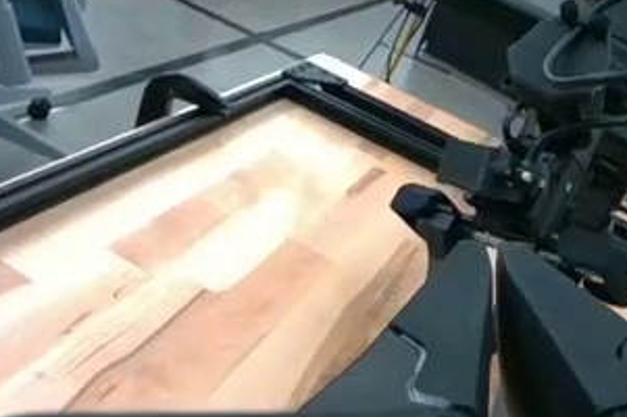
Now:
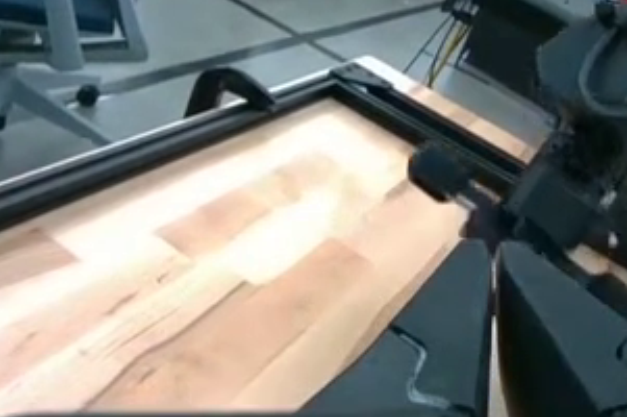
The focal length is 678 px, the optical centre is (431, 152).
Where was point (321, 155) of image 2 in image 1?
[278, 156]
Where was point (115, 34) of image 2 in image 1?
[63, 44]
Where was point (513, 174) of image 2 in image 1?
[475, 165]
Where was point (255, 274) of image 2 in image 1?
[214, 281]
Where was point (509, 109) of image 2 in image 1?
[469, 98]
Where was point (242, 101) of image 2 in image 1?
[194, 107]
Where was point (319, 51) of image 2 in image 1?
[277, 49]
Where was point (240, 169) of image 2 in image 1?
[195, 177]
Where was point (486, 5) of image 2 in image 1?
out of view
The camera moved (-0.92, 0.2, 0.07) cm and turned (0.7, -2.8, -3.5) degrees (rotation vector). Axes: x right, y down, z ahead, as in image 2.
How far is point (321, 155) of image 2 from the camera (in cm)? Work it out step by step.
Same point in image 1: (278, 156)
Lens distortion: small
Without the rotation = (278, 156) rotated by (-0.7, 2.8, 3.5) degrees = (312, 156)
Shift in x = 312 - 321 = -9 px, too small to triangulate
Depth ~ 65.4 cm
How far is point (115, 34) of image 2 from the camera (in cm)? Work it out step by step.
Same point in image 1: (63, 44)
Lens distortion: small
Without the rotation = (63, 44) rotated by (-0.7, 2.8, 3.5) degrees = (112, 34)
Shift in x = 112 - 115 = -3 px, too small to triangulate
Depth ~ 161.2 cm
